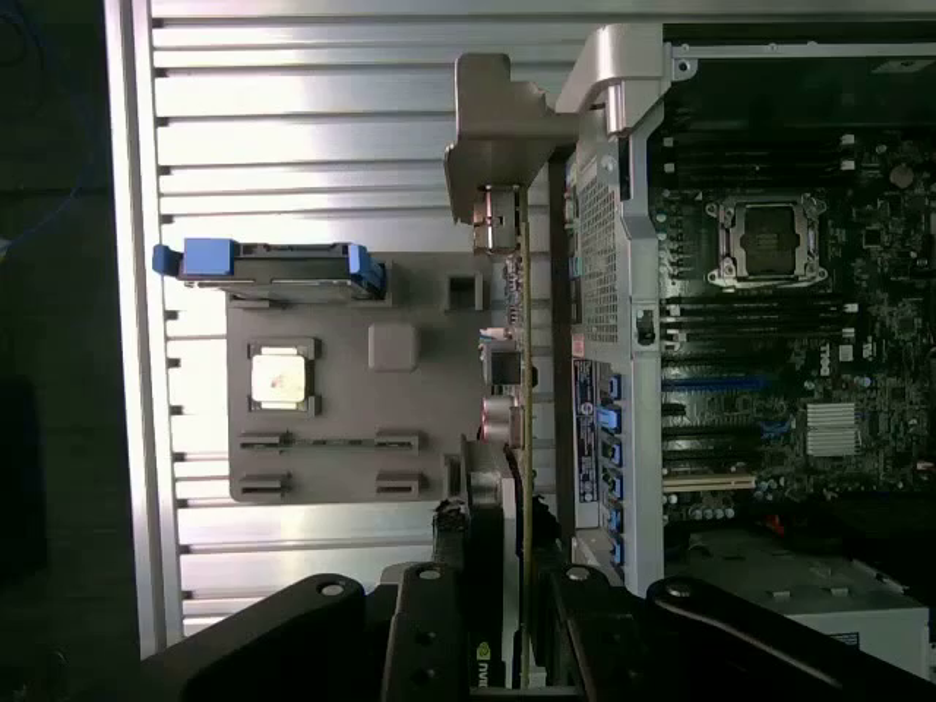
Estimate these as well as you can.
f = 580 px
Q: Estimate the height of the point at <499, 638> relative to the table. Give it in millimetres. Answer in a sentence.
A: Measured up from the table, the point at <499, 638> is at 234 millimetres.
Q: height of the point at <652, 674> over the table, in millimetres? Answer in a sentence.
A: Measured up from the table, the point at <652, 674> is at 286 millimetres.
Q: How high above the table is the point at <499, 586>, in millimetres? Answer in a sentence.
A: The point at <499, 586> is 232 millimetres above the table.
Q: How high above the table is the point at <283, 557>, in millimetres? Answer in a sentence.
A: Relative to the table, the height of the point at <283, 557> is 0 millimetres.
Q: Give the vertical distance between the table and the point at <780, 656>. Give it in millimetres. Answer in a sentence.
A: Measured up from the table, the point at <780, 656> is at 279 millimetres.
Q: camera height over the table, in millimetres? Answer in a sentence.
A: The camera is 362 millimetres above the table.
